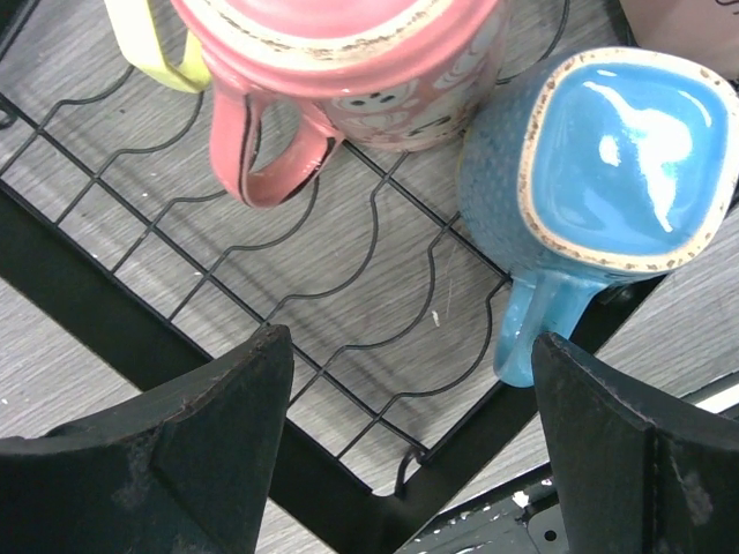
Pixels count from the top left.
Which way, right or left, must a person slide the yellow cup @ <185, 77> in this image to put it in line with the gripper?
right
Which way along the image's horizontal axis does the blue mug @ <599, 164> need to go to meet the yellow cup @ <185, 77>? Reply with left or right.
left
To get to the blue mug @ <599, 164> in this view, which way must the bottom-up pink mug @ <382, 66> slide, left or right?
right
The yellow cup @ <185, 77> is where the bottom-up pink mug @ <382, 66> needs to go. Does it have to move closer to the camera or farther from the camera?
farther
